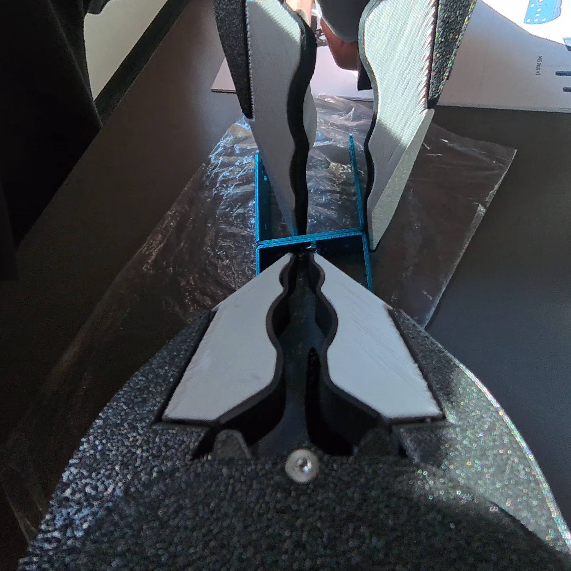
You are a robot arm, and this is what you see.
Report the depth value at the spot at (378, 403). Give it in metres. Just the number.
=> 0.065
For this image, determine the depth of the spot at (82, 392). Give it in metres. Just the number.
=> 0.180
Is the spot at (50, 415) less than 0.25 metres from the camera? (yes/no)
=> Yes
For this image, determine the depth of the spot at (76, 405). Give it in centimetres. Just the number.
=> 17.9
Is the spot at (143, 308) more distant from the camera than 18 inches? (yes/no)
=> No
